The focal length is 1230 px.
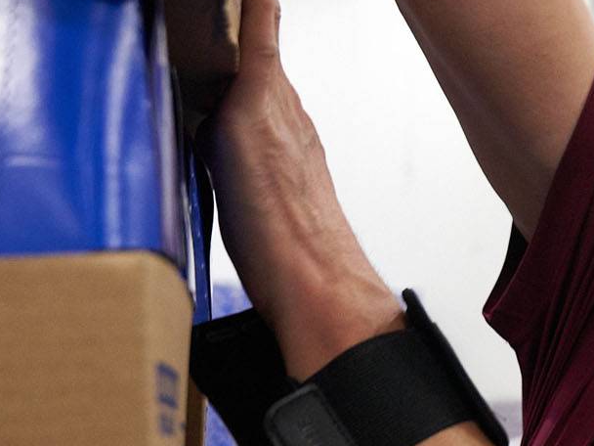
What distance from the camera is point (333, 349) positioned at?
2.90 ft

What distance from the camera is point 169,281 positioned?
66 centimetres

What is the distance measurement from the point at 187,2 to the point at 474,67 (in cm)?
59

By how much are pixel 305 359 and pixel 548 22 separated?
58 cm

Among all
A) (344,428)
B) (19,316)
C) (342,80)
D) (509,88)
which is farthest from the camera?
(342,80)

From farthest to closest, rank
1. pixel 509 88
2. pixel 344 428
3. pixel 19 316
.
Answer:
pixel 509 88 > pixel 344 428 > pixel 19 316

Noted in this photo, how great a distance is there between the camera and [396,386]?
0.86m

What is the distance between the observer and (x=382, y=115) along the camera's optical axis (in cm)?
931

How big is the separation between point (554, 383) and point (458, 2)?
18.4 inches

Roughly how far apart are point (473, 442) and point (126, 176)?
14.0 inches

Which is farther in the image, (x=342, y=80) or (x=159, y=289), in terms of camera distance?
(x=342, y=80)

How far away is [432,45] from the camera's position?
1360 millimetres

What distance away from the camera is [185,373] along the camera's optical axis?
0.72 metres

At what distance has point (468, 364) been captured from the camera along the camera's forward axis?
8.88 metres

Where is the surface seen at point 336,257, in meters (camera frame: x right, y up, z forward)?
(0.03, -0.03, 0.92)

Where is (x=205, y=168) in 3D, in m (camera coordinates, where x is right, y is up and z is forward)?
(-0.07, 0.04, 1.00)

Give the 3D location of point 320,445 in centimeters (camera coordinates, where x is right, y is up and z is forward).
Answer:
(2, -16, 86)

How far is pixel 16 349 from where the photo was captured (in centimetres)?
61

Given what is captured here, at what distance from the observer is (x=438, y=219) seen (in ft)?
30.6

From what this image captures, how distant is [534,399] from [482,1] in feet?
1.65

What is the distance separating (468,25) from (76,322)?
0.78 metres

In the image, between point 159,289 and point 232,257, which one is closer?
point 159,289
